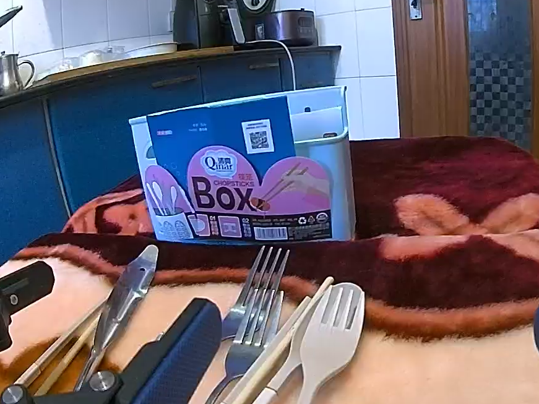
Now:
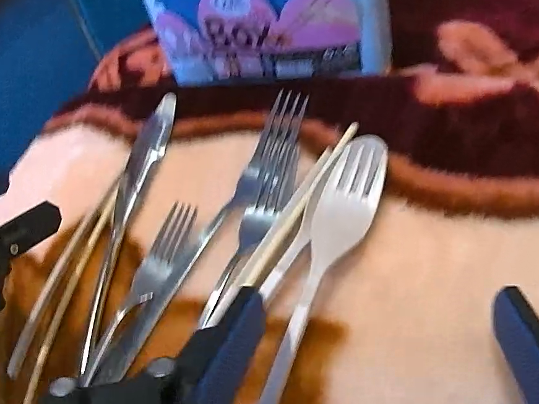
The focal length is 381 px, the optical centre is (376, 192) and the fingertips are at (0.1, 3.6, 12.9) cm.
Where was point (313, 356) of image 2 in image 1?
out of view
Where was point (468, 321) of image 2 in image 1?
out of view
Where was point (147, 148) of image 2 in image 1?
[130, 287]
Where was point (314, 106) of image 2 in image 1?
[292, 262]
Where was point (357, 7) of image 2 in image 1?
[329, 178]
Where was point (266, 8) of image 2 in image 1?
[250, 173]
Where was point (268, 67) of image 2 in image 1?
[246, 229]
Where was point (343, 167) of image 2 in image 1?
[326, 305]
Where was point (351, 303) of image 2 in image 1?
out of view
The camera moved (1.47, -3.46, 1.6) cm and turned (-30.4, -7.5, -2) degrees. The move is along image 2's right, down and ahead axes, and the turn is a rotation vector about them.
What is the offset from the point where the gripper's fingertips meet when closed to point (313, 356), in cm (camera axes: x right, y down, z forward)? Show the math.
In image 1: out of view, so can't triangulate
Depth by eye ≈ 13.5 cm
Right of the camera ≈ -2.4 cm
Down from the camera ≈ 6.3 cm
From the fingertips = (right, down, depth) - fingertips = (-2.4, 6.3, 13.5) - (0.1, 3.6, 12.9) = (-2.5, 2.7, 0.6) cm
Is that point where the fingertips would close? no
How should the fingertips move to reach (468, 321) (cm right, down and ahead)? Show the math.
In image 1: out of view, so can't triangulate
Depth by eye ≈ 13.7 cm
Right of the camera ≈ 3.5 cm
Down from the camera ≈ 4.9 cm
From the fingertips = (right, down, depth) - fingertips = (3.5, 4.9, 13.7) - (0.1, 3.6, 12.9) = (3.4, 1.3, 0.8) cm
Is that point where the fingertips would close? maybe
